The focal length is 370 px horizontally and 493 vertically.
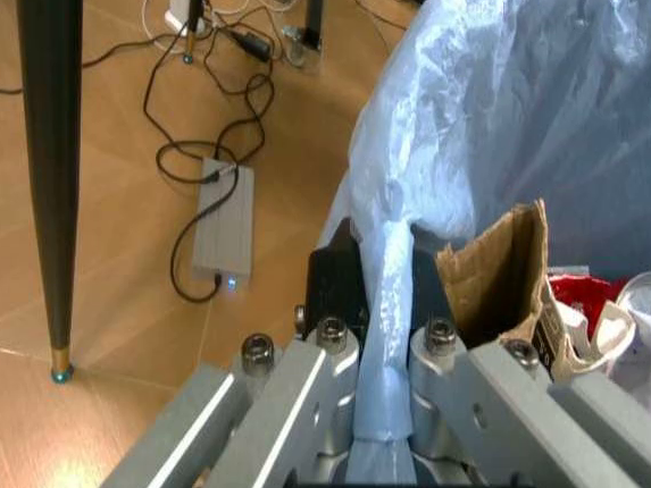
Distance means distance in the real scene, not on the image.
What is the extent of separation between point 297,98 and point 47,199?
89.7cm

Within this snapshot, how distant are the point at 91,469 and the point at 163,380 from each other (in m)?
0.15

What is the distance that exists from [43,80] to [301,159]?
2.639 feet

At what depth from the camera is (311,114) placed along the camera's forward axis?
121.8 centimetres

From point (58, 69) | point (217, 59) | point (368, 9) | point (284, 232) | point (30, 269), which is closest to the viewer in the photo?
point (58, 69)

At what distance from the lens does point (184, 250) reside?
33.84 inches

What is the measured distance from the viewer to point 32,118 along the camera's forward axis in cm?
36.2

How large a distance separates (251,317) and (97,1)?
86.4 cm

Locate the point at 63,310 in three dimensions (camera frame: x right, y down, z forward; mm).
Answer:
(-388, 74, 547)

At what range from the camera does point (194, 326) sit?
31.28 inches

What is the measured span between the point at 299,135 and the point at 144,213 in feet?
1.62

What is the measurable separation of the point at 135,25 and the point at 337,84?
2.166 feet

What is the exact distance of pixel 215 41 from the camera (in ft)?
3.92

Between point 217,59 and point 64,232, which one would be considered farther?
point 217,59

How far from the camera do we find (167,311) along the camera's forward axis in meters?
0.79

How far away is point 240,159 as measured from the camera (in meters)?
1.03

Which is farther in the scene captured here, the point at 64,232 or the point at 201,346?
the point at 201,346

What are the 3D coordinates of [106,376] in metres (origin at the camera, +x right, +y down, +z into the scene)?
(-0.414, 0.187, 0.698)

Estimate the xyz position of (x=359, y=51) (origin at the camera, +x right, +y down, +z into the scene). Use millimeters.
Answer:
(140, -585, 1478)

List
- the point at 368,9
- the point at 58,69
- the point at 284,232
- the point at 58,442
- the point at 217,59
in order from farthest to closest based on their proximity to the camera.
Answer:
1. the point at 368,9
2. the point at 217,59
3. the point at 284,232
4. the point at 58,442
5. the point at 58,69

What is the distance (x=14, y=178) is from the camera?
79.6 cm

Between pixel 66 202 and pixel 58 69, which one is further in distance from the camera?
pixel 66 202

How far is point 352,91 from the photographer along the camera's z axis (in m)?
1.35
